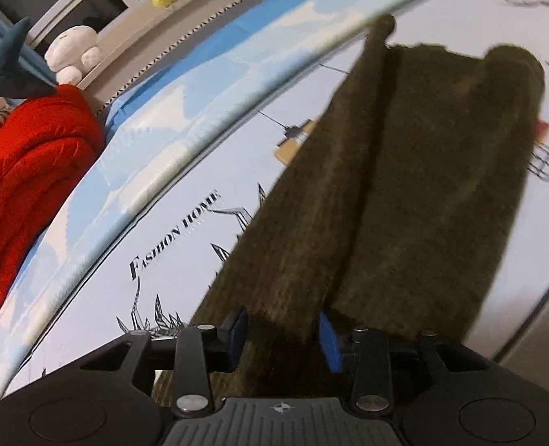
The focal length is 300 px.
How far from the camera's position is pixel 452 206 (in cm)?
14.1

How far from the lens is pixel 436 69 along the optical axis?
8.62 inches

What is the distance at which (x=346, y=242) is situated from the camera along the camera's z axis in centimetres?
15.8

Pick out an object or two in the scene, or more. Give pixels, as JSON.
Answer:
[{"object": "red quilt", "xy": [21, 165]}]

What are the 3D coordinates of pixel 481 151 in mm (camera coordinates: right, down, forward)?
(121, -45, 147)

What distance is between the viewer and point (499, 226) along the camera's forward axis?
0.434 feet

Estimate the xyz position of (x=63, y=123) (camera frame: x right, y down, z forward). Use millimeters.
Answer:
(-427, -208, 490)

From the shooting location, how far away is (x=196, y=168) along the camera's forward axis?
13.24 inches

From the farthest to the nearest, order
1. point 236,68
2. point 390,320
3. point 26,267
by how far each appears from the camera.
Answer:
1. point 26,267
2. point 236,68
3. point 390,320

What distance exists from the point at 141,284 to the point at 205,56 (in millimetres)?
532

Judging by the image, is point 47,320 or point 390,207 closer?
point 390,207

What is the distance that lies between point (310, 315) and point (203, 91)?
43.0 cm

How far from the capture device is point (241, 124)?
34.3cm

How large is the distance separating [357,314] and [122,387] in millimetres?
111

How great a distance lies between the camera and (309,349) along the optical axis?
137 mm

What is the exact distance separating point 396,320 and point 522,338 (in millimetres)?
72

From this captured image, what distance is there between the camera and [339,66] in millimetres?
317

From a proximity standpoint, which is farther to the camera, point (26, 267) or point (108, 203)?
point (26, 267)
